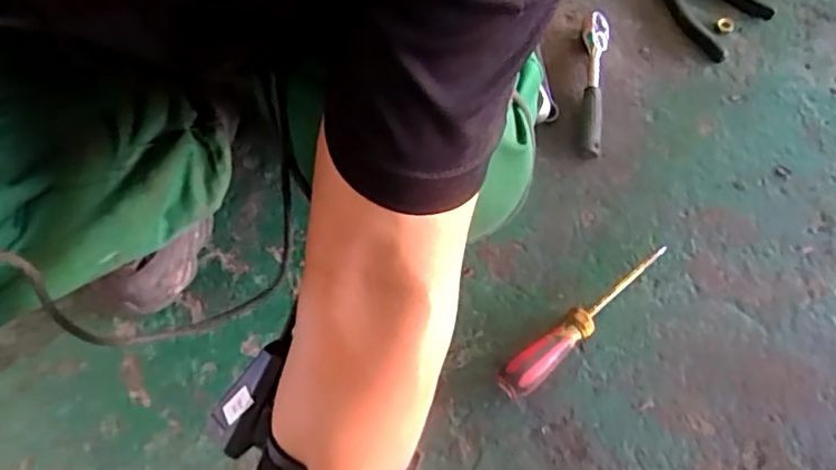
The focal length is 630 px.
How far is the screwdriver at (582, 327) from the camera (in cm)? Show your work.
Edges: (509, 397), (664, 246)
Actual size across the line of sight ≈ 20.7 cm
Size in pixels = sqrt((664 - 509)^2 + (397 - 246)^2) = 216 px
Distance from the camera = focal length * actual size / size in pixels = 630 * 20.7 / 216 = 60.4 cm
